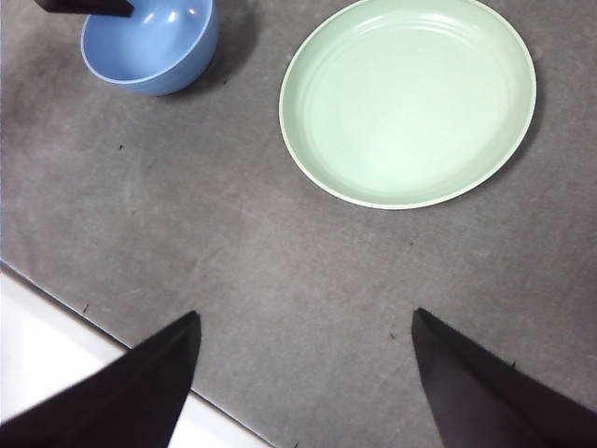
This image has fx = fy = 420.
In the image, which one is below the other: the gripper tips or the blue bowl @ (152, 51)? the gripper tips
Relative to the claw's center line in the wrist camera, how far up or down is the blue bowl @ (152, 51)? up by 0.079 metres
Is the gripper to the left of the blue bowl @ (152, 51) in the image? nope
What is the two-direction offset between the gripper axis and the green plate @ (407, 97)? right by 0.086 metres, up by 0.041 metres
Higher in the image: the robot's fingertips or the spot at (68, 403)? the robot's fingertips
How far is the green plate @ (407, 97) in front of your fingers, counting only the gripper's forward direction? 0.272 metres
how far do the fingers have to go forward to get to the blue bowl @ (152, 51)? 0.369 metres
